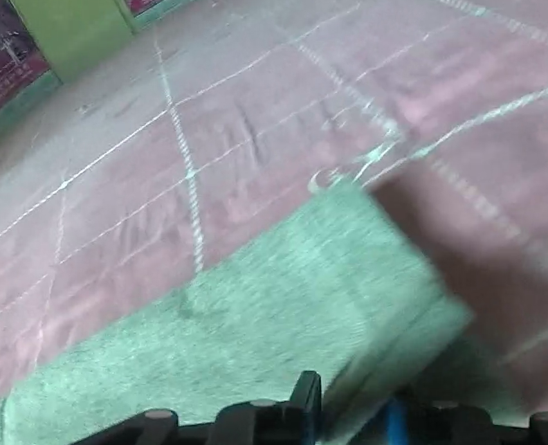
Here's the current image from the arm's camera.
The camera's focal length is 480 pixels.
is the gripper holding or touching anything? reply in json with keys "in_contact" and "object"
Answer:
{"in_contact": true, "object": "grey-green fabric"}
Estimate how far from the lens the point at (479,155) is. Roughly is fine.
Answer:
~24cm
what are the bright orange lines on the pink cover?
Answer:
the lines on the pink cover are pale whitish, not orange, and they look like stitching or a printed pattern.
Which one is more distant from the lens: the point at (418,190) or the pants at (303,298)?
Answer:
the point at (418,190)
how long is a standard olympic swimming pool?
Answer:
an olympic swimming pool is 50 metres long.
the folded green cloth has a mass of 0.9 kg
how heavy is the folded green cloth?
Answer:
it's 0.9 kg.
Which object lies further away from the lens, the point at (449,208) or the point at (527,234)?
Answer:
the point at (449,208)
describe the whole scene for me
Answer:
a piece of grey-green cloth, possibly a folded garment, lies across a pinkish cover with pale stitched lines running over it. dark gripper parts show along the bottom edge, with a small bit of blue near them. there's a green patch with darker patterned areas beside it in the top left, and the picture is tilted and a little blurry.
